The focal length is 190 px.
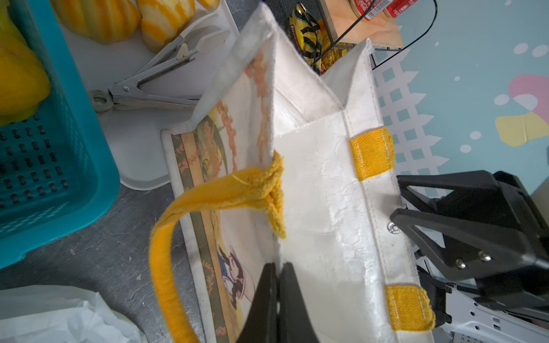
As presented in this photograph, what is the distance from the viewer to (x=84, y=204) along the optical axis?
0.495 ft

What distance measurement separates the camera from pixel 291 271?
8.5cm

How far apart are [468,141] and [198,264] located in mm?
664

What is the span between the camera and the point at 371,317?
195mm

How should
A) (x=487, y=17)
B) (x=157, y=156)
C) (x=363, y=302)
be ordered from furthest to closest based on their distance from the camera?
1. (x=487, y=17)
2. (x=157, y=156)
3. (x=363, y=302)

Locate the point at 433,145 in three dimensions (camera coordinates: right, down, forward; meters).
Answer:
(0.445, -0.052, 0.546)

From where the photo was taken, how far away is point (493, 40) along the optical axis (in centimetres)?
40.7

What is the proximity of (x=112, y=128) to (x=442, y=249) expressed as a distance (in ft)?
1.263

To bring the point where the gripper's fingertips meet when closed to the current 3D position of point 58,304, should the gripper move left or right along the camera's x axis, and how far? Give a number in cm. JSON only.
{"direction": "left", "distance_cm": 19.4}

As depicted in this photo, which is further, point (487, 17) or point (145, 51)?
point (487, 17)

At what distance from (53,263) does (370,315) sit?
1.099 ft

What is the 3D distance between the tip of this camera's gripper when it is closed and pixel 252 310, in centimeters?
3.0

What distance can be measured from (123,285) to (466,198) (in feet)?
1.252

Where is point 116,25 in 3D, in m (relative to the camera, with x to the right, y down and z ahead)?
(-0.208, -0.168, 0.245)

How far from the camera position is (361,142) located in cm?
19.2

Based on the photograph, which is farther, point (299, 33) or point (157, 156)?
point (299, 33)

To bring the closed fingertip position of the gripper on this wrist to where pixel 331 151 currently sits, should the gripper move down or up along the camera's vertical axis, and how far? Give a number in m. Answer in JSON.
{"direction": "up", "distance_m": 0.065}

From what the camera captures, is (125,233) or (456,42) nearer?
(125,233)

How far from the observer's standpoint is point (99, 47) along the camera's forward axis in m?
0.251

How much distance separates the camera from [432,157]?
0.559 metres

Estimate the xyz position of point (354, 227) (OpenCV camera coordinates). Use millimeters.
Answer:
(80, 60, 198)

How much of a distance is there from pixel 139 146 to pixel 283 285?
0.881ft

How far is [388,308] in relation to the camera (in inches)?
7.68

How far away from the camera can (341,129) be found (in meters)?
0.190

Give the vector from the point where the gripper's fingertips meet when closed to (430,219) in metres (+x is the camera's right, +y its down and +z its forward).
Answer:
(0.127, -0.009, 0.065)

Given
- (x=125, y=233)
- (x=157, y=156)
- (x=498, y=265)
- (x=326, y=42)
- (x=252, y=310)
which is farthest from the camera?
(x=326, y=42)

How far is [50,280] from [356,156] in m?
0.340
